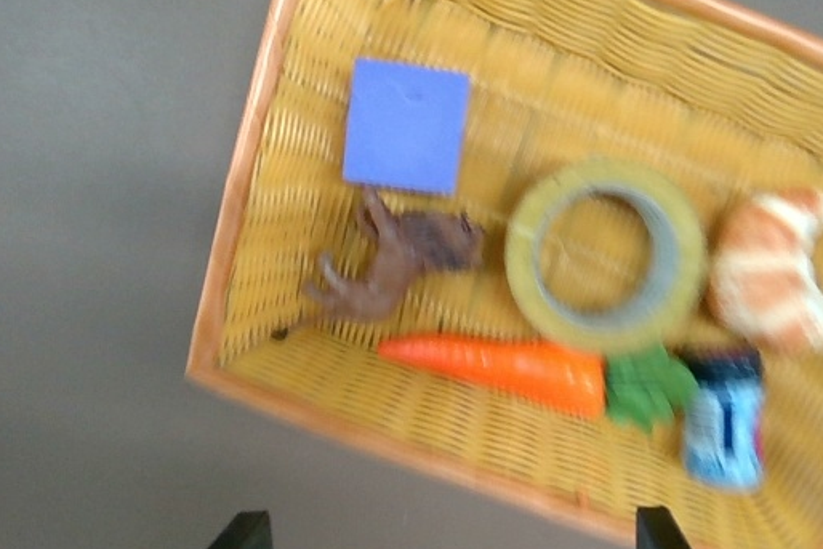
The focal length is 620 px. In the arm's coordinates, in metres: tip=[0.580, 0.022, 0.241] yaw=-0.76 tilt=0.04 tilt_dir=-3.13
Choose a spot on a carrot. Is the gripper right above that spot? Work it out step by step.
Carrot: at (562, 378)
Spot straight below the gripper: (487, 337)
Gap right in the picture ≈ 0.045 m
Gap up in the picture ≈ -0.022 m
Picture right, in the arm's axes = (cos(yaw), sin(yaw)) = (cos(-0.76), sin(-0.76)) = (0.725, -0.689)
Picture up, in the arm's axes = (-sin(yaw), cos(yaw)) = (0.689, 0.725)
Move = gap right * picture right + gap up * picture up = 0.045 * (0.725, -0.689) + (-0.022) * (0.689, 0.725) = (0.017, -0.047) m
Target = tip + move = (0.580, 0.022) + (0.017, -0.047) = (0.597, -0.025) m
Distance to move = sqrt(0.017^2 + (-0.047)^2) = 0.050 m
Lined up (within 0.02 m)? 0.050 >= 0.02, so no
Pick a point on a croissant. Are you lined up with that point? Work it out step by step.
Croissant: at (766, 296)
Spot straight below the gripper: (487, 337)
Gap right in the picture ≈ 0.159 m
Gap up in the picture ≈ 0.027 m
Picture right, in the arm's axes = (cos(yaw), sin(yaw)) = (cos(-0.76), sin(-0.76)) = (0.725, -0.689)
Picture up, in the arm's axes = (-sin(yaw), cos(yaw)) = (0.689, 0.725)
Move = gap right * picture right + gap up * picture up = 0.159 * (0.725, -0.689) + 0.027 * (0.689, 0.725) = (0.134, -0.090) m
Target = tip + move = (0.580, 0.022) + (0.134, -0.090) = (0.714, -0.068) m
Distance to move = sqrt(0.134^2 + (-0.090)^2) = 0.161 m
Lined up (within 0.02 m)? 0.161 >= 0.02, so no
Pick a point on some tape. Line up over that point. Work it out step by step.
Tape: at (658, 309)
Spot straight below the gripper: (487, 337)
Gap right in the picture ≈ 0.100 m
Gap up in the picture ≈ 0.020 m
Picture right, in the arm's axes = (cos(yaw), sin(yaw)) = (cos(-0.76), sin(-0.76)) = (0.725, -0.689)
Picture up, in the arm's axes = (-sin(yaw), cos(yaw)) = (0.689, 0.725)
Move = gap right * picture right + gap up * picture up = 0.100 * (0.725, -0.689) + 0.020 * (0.689, 0.725) = (0.086, -0.054) m
Target = tip + move = (0.580, 0.022) + (0.086, -0.054) = (0.666, -0.032) m
Distance to move = sqrt(0.086^2 + (-0.054)^2) = 0.102 m
Lined up before moving (within 0.02 m)? 0.102 >= 0.02, so no
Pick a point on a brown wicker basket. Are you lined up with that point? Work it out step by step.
Brown wicker basket: at (594, 56)
Spot straight below the gripper: (487, 337)
Gap right in the picture ≈ 0.066 m
Gap up in the picture ≈ 0.166 m
Picture right, in the arm's axes = (cos(yaw), sin(yaw)) = (cos(-0.76), sin(-0.76)) = (0.725, -0.689)
Picture up, in the arm's axes = (-sin(yaw), cos(yaw)) = (0.689, 0.725)
Move = gap right * picture right + gap up * picture up = 0.066 * (0.725, -0.689) + 0.166 * (0.689, 0.725) = (0.162, 0.075) m
Target = tip + move = (0.580, 0.022) + (0.162, 0.075) = (0.742, 0.097) m
Distance to move = sqrt(0.162^2 + 0.075^2) = 0.179 m
Lined up (within 0.02 m)? 0.179 >= 0.02, so no
